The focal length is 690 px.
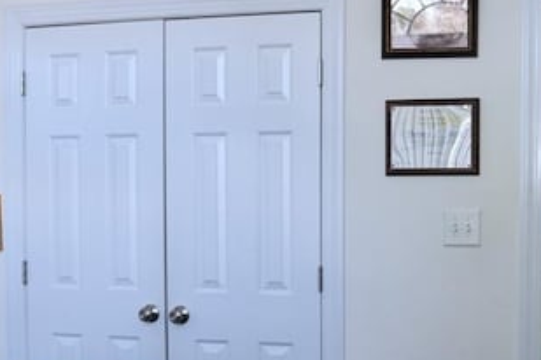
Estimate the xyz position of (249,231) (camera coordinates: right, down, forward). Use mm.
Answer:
(-72, 194, 2586)

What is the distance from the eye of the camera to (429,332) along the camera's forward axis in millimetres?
2347

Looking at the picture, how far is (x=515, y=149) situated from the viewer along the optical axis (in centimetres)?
227

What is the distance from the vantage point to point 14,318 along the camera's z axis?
294cm

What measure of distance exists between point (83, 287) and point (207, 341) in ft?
1.85

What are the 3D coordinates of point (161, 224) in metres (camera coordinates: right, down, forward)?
(-0.40, 0.18, 2.71)

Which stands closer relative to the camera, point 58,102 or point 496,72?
point 496,72

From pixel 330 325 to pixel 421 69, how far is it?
974 millimetres

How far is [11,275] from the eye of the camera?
2.96 meters

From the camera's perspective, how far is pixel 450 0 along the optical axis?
7.78ft

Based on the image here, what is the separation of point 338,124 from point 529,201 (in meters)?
0.72

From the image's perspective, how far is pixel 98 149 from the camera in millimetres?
2827

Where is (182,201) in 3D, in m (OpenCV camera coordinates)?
(-0.32, 0.09, 2.69)

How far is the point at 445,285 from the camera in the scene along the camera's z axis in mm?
2338

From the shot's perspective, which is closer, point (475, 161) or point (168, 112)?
point (475, 161)

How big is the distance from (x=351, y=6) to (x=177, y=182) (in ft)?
3.01

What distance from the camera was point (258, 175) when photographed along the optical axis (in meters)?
2.58

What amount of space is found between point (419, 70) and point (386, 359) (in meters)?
1.03

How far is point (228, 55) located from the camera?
265 cm

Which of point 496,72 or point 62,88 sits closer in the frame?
point 496,72

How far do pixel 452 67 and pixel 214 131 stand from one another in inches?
35.7
